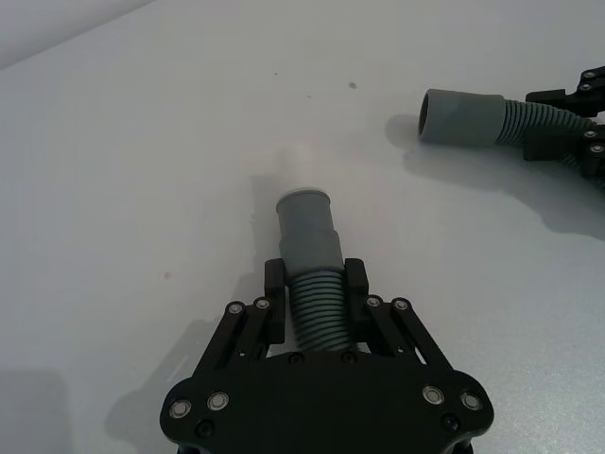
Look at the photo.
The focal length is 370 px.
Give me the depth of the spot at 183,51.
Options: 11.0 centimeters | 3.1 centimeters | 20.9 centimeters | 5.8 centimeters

20.9 centimeters

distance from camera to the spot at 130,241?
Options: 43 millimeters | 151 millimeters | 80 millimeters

151 millimeters

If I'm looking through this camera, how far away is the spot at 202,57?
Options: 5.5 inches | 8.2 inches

8.2 inches

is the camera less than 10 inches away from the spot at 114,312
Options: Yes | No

Yes

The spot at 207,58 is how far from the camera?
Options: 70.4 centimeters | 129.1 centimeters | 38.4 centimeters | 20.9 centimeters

20.9 centimeters

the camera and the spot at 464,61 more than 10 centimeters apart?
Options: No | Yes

Yes

